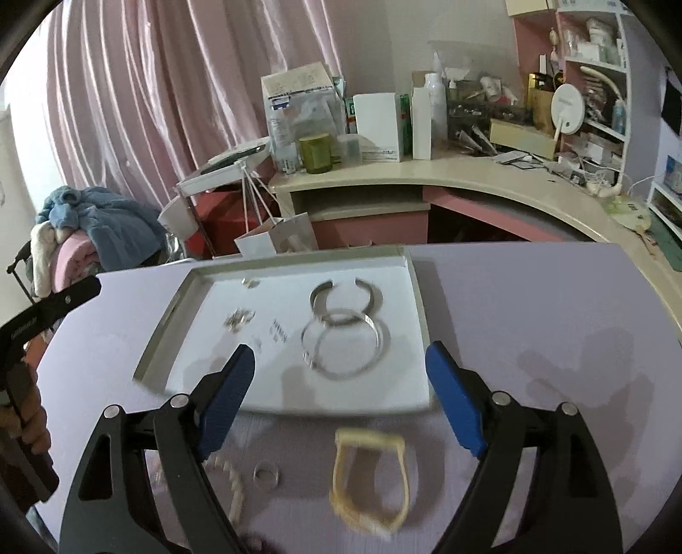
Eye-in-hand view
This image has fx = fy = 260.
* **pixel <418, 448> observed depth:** 158mm.
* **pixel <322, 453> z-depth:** 167mm.
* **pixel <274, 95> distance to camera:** 599mm.
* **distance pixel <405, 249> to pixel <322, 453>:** 226mm.
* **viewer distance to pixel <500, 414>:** 61mm.
